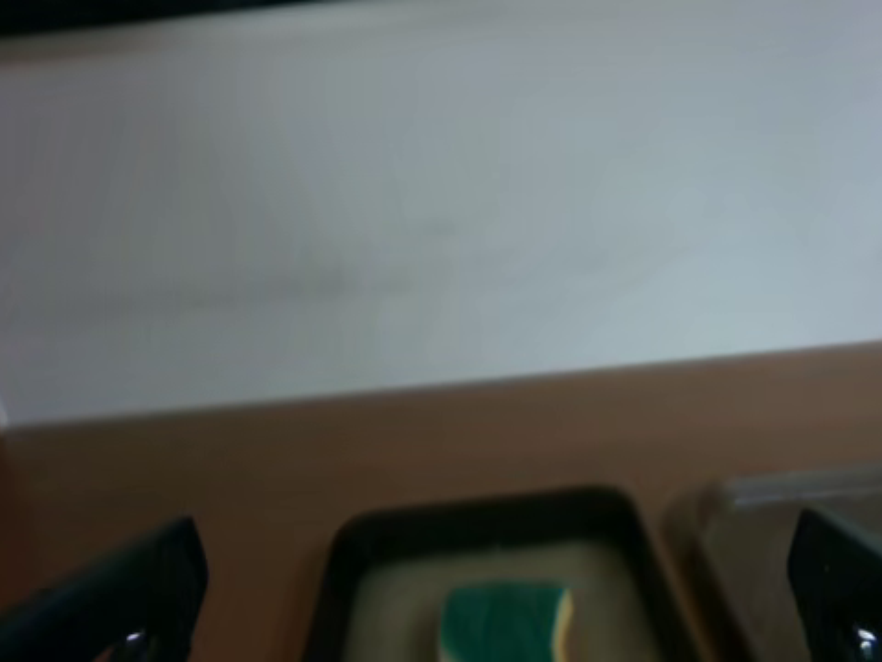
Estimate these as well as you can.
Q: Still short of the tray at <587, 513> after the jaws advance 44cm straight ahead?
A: nope
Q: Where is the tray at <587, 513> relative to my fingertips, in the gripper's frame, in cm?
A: Go 5.6cm right, 20.6cm down and 22.8cm forward.
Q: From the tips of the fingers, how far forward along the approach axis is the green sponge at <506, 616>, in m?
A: The green sponge at <506, 616>: 0.141m.
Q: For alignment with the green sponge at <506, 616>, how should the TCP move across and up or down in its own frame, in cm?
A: Shift 0.3cm right and 19.5cm down.
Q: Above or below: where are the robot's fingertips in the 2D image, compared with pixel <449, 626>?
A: The robot's fingertips appear above pixel <449, 626> in the 2D image.
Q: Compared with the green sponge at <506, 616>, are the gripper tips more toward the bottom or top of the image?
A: The gripper tips are closer to the top edge than the green sponge at <506, 616>.
